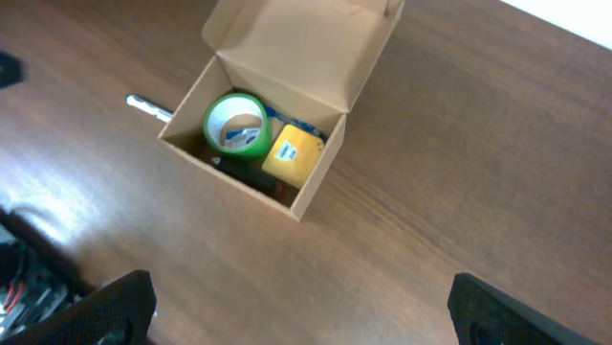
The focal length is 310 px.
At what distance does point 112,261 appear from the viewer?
17.51 inches

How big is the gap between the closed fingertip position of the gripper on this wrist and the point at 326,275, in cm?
34.2

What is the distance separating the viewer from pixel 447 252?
416mm

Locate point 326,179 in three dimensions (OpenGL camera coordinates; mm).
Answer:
(34, -11, -453)

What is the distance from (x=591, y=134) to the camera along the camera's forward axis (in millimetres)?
444

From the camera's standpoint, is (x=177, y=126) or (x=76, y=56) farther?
(x=76, y=56)

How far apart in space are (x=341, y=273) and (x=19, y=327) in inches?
16.63

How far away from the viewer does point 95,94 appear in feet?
1.705

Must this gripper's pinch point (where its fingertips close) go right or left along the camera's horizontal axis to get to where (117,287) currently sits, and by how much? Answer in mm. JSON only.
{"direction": "left", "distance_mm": 47}

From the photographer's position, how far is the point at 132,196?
1.534ft

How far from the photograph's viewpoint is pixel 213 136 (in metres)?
0.443

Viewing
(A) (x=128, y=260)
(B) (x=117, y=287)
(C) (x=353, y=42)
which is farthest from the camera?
(A) (x=128, y=260)

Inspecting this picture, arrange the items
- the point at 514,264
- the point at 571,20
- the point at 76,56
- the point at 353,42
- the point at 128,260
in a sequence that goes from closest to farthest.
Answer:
the point at 353,42
the point at 514,264
the point at 128,260
the point at 571,20
the point at 76,56

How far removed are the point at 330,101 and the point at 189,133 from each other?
202 millimetres

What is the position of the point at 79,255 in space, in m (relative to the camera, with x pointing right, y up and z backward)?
(-0.327, -0.122, -0.450)

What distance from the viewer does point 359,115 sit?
477 millimetres

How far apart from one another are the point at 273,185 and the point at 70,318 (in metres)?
0.354

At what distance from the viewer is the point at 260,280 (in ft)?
1.389

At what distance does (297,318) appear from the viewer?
40.7 cm

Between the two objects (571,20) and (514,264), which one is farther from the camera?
(571,20)

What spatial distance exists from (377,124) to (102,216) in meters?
0.436

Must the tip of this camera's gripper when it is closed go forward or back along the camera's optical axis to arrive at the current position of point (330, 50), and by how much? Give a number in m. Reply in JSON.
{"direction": "forward", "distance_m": 0.288}

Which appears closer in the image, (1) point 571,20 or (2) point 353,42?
(2) point 353,42

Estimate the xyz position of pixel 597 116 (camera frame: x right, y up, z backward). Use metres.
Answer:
(0.430, 0.081, -0.450)

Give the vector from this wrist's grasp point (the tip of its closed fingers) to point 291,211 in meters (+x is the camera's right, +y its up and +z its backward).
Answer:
(-0.013, -0.009, -0.253)

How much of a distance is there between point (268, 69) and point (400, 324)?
366 mm

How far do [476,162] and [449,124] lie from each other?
6.8cm
